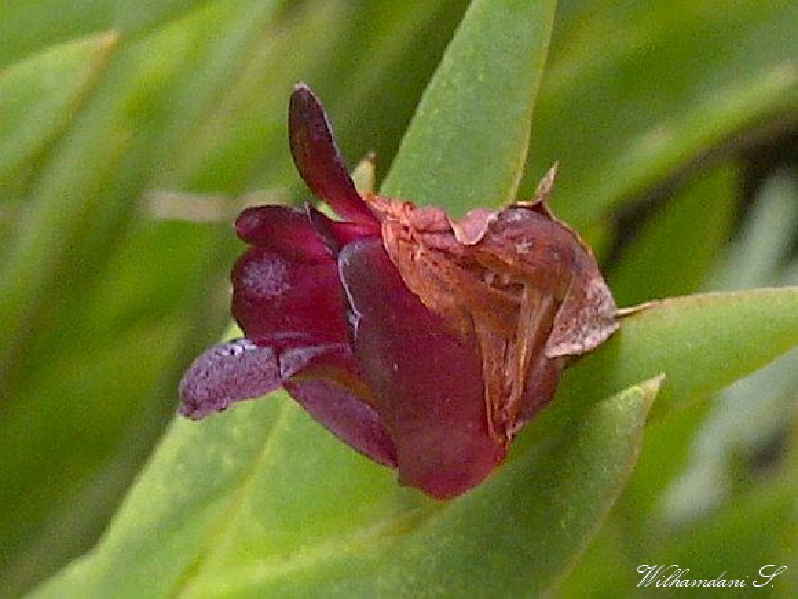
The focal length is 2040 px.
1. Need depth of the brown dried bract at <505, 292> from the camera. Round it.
I'd estimate 5 inches.
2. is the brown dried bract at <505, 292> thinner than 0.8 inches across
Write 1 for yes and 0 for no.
1
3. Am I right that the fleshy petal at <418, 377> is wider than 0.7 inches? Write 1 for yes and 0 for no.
0
